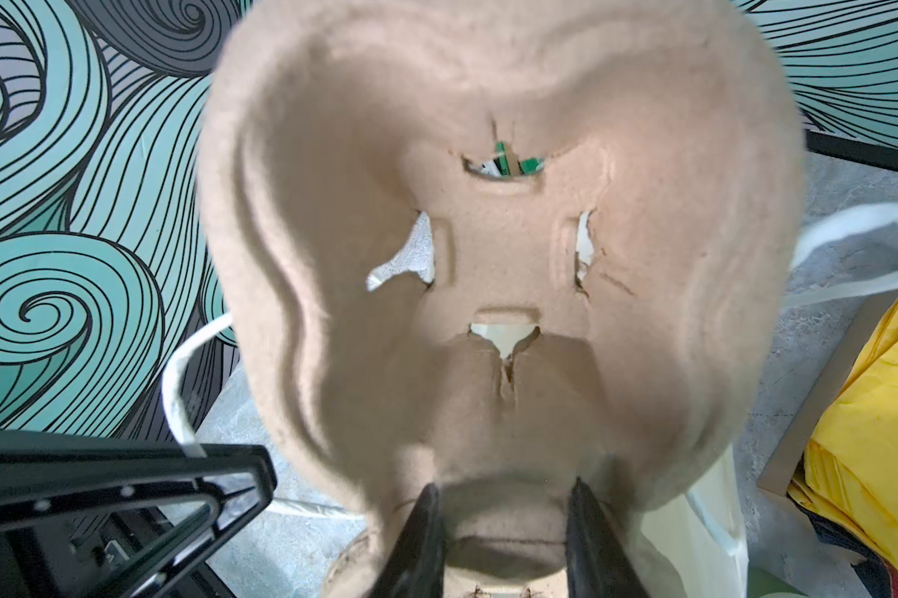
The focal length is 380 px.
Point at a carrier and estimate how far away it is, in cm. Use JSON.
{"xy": [500, 219], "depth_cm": 10.2}
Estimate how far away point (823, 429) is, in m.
0.301
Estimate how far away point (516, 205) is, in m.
0.098
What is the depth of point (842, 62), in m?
0.374
